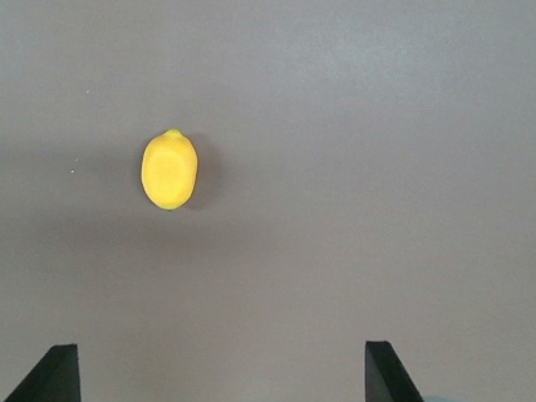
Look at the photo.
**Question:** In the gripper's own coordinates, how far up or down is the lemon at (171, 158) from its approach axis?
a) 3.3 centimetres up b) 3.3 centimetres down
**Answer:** a

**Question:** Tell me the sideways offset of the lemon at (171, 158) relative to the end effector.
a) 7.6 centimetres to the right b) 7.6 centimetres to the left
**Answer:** b

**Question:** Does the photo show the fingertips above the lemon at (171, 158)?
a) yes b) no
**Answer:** b

